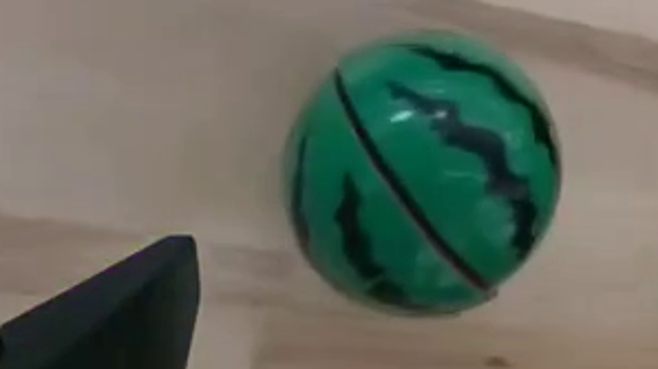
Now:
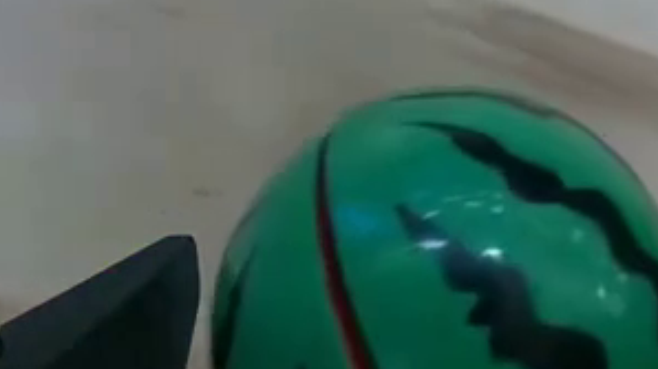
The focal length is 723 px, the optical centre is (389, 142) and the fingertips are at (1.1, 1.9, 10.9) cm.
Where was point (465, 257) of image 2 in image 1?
[430, 104]
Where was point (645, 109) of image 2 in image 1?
[533, 47]
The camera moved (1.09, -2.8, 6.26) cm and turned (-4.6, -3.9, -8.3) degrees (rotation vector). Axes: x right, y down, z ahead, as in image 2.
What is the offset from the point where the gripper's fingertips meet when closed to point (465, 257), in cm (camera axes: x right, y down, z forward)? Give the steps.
Same point in image 1: (430, 104)
Lens distortion: small
With the camera's turn undone = (430, 104) rotated by (4.6, 3.9, 8.3) degrees = (489, 55)
Parallax in y = 55 - 257 = -202 px
Pixels from centre = 55 - 142 = -87 px
Depth = (focal length * move down - pixels from centre * move ahead) / parallax = (723 * (-2.8) - (-87) * 6.26) / (-202) = (-2024.4 - (-544.62)) / (-202) = -1479.78 / (-202) = 7.3 cm
Right of the camera = (x - centre x) * depth / focal length = (465 - 389) * 7.3 / 723 = 0.8 cm
Down from the camera = (y - centre y) * depth / focal length = (257 - 142) * 7.3 / 723 = 1.2 cm
From the fingertips = (right, down, depth) - fingertips = (0.8, 1.2, 7.3) - (1.1, 1.9, 10.9) = (-0.3, -0.7, -3.6) cm
Between the fingers? no
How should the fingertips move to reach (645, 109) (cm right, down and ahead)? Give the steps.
Same point in image 1: (533, 47)
Lens distortion: small
With the camera's turn undone = (533, 47) rotated by (4.6, 3.9, 8.3) degrees = (604, 11)
Parallax in y = 11 - 109 = -98 px
Pixels from centre = 11 - 142 = -131 px
Depth = (focal length * move down - pixels from centre * move ahead) / parallax = (723 * (-2.8) - (-131) * 6.26) / (-98) = (-2024.4 - (-820.06)) / (-98) = -1204.34 / (-98) = 12.3 cm
Right of the camera = (x - centre x) * depth / focal length = (645 - 389) * 12.3 / 723 = 4.4 cm
Down from the camera = (y - centre y) * depth / focal length = (109 - 142) * 12.3 / 723 = -0.6 cm
From the fingertips = (right, down, depth) - fingertips = (4.4, -0.6, 12.3) - (1.1, 1.9, 10.9) = (3.3, -2.5, 1.4) cm
Between the fingers? no
